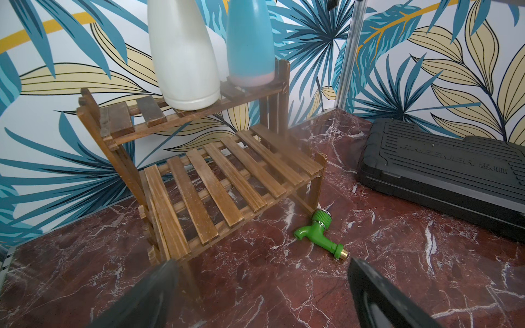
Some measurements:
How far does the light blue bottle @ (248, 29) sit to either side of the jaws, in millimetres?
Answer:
left: 20
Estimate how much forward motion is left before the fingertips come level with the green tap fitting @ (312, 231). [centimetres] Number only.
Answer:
22.4
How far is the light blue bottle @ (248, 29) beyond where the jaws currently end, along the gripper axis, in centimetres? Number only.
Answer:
26.6
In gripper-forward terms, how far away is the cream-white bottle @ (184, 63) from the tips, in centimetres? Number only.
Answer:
18.5
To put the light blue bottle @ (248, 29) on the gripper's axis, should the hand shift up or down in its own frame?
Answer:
up
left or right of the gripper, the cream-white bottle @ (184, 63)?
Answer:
left
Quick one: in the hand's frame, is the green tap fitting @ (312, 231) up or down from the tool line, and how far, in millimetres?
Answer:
down: 210
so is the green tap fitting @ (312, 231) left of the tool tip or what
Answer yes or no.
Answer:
No.
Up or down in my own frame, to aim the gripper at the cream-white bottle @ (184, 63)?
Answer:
up
